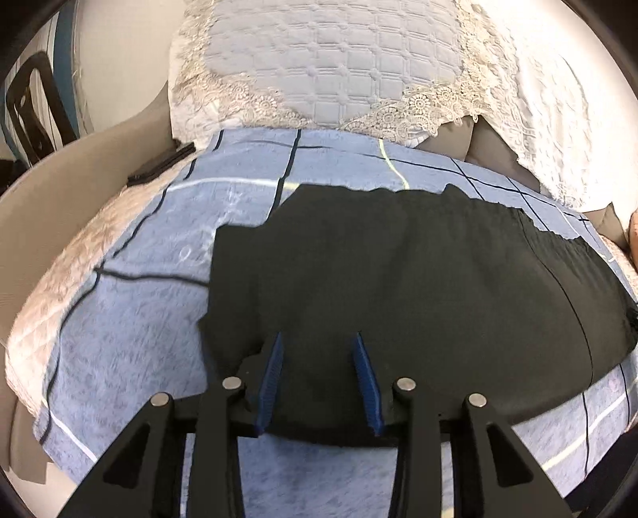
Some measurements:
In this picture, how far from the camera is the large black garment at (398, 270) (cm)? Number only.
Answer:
16.8
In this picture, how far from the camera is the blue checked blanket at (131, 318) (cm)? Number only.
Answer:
14.4
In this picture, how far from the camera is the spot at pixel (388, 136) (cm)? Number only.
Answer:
42.6
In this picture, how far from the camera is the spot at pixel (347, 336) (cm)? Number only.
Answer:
13.5
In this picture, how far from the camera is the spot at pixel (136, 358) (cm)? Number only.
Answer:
12.4
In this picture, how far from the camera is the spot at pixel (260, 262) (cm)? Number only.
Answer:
17.2
